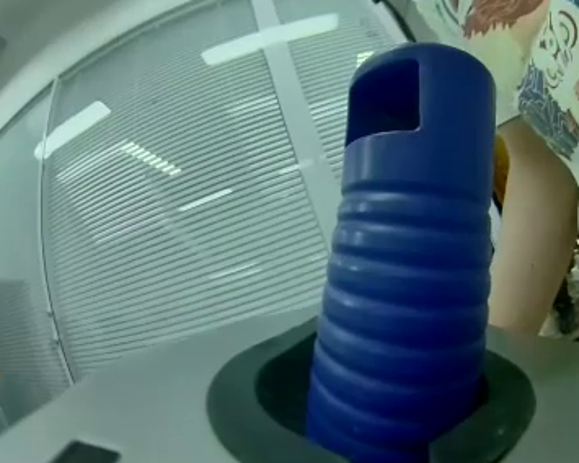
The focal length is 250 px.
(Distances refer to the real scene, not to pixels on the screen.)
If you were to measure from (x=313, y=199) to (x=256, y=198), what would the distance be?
186 millimetres

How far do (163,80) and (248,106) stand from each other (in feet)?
1.522

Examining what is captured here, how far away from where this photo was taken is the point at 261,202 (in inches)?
31.60

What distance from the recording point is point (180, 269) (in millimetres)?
857

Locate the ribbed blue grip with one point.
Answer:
[408, 287]

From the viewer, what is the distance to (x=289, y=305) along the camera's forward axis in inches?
30.24

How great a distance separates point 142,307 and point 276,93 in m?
0.908

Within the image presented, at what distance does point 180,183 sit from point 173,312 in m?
0.440

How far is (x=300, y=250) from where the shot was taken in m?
0.766

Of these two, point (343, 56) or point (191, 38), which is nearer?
point (343, 56)

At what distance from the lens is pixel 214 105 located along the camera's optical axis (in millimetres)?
872

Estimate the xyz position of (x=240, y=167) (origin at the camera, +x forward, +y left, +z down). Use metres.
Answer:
(0.828, 0.170, -0.212)

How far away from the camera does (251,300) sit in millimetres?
794

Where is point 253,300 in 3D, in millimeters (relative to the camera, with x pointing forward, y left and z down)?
(793, 114, 215)

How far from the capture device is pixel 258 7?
876 mm

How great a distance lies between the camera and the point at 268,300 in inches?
30.78
